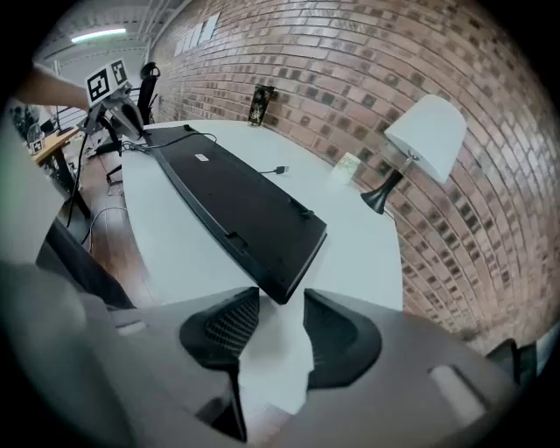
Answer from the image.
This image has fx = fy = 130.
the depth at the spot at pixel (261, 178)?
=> I'd estimate 20.0 cm.
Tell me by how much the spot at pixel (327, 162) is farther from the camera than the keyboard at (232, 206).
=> 36.8 cm farther.
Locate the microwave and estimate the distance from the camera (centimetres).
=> I can't answer that: there isn't a microwave in the photo.
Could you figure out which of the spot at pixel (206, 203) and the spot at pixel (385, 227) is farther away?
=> It's the spot at pixel (385, 227).
